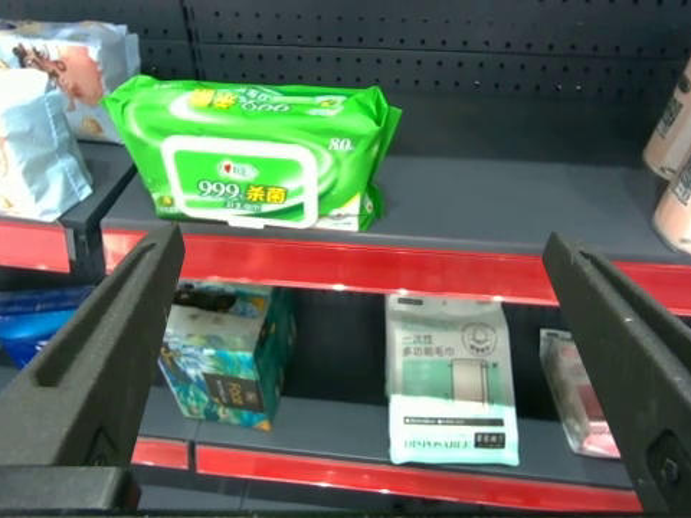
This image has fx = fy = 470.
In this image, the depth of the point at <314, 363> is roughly 746 mm.
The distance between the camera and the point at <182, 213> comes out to 380 mm.
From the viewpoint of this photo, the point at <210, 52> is 582 mm away.
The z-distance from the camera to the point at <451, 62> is 566 mm.
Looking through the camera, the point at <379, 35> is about 555 mm away.
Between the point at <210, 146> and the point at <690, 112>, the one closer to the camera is the point at <210, 146>.
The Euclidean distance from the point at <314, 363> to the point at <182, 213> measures 425 mm.
